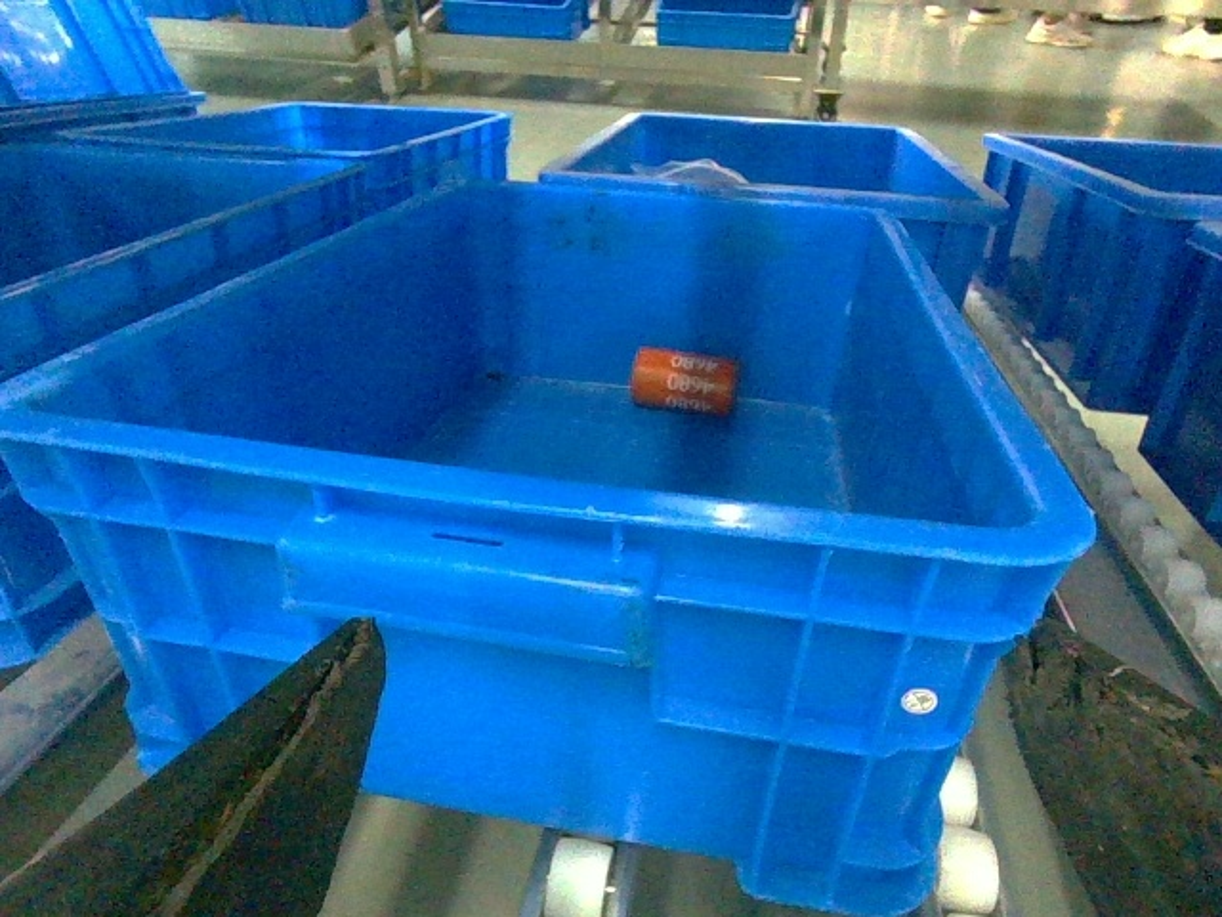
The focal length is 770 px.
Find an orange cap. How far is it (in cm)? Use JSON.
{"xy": [673, 381], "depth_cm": 57.9}
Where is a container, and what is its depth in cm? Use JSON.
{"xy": [680, 631], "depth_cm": 21.1}
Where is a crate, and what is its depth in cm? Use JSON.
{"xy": [888, 170], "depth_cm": 93.4}
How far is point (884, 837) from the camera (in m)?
0.252
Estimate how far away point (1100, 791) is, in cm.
8.3
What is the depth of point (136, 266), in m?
0.382
